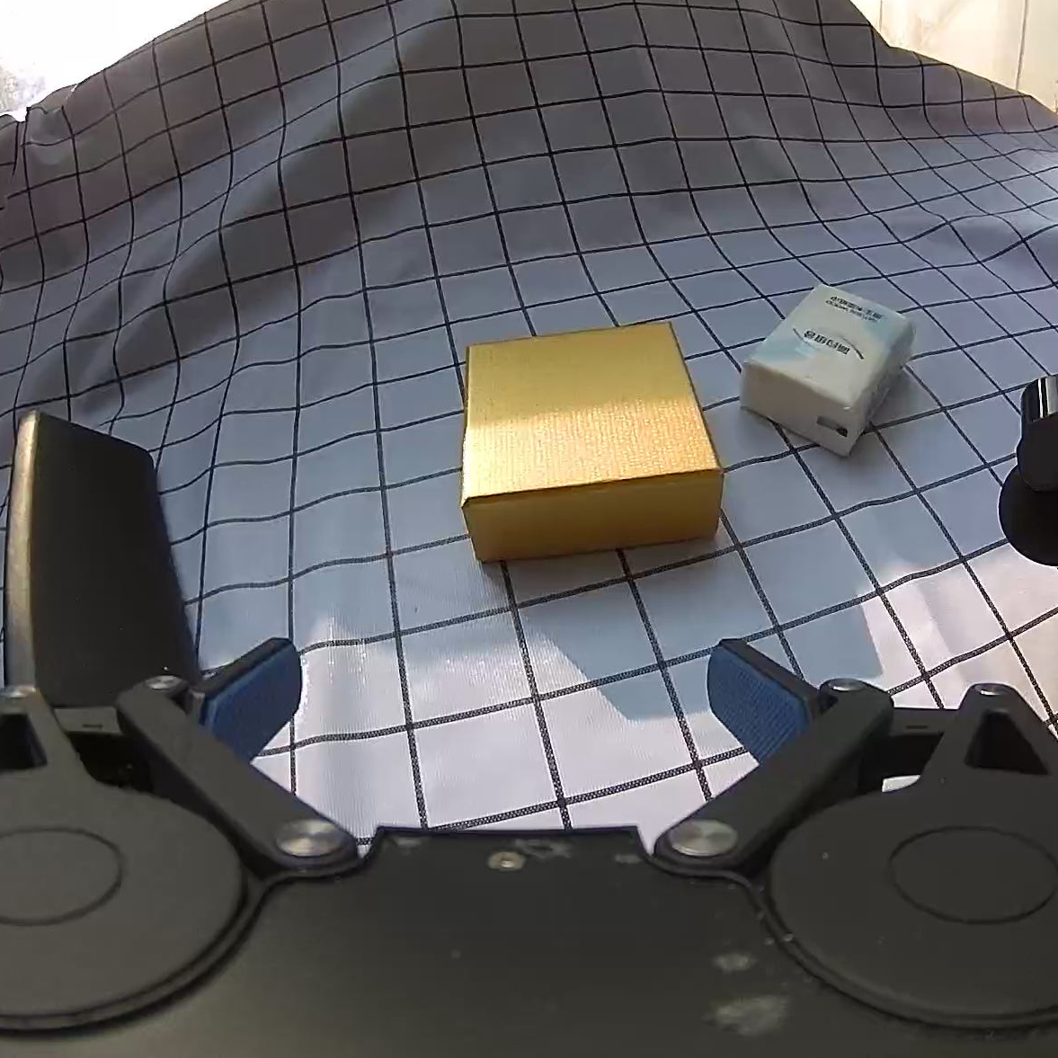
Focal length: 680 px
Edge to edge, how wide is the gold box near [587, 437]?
About 8.2 cm.

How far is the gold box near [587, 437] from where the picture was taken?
I'd estimate 22.3 cm.

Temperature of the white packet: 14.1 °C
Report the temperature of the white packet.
14.1 °C

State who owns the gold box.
I can't tell who owns the gold box from the photo.

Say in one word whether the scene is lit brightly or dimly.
Brightly

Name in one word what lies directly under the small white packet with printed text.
Cloth

